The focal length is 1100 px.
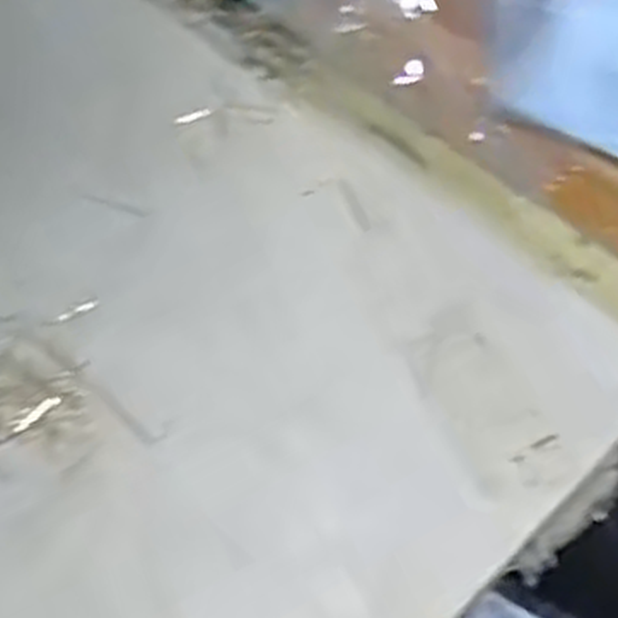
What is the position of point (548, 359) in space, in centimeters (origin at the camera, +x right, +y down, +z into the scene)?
(9.1, 1.9, 41.2)

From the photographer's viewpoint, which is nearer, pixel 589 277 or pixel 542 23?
pixel 589 277

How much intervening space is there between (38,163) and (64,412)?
0.120 meters

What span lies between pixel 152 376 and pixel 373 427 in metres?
0.083

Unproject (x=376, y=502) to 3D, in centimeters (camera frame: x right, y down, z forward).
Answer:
(2.3, 6.6, 37.6)

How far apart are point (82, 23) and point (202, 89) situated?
2.78 inches

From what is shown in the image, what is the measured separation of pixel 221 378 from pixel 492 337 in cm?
10.3

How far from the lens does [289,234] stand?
442 mm

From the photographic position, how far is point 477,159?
1.536 feet

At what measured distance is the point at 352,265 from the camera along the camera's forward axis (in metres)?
0.432

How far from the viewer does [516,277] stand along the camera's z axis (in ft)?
1.413

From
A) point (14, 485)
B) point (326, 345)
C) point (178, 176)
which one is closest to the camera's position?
point (14, 485)

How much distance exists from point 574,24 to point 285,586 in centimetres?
29.5

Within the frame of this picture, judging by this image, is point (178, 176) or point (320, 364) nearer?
point (320, 364)

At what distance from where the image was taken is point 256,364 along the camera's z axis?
0.408 meters

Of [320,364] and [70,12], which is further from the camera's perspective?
[70,12]

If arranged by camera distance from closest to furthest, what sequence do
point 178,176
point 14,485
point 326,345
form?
point 14,485, point 326,345, point 178,176

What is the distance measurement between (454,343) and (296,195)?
95mm

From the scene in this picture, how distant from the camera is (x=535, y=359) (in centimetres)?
41.1

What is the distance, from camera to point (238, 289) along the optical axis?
1.404ft

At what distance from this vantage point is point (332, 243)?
43.8 cm

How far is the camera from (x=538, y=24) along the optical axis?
0.505m

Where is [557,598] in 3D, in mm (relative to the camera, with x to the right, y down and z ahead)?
(143, 166, 628)
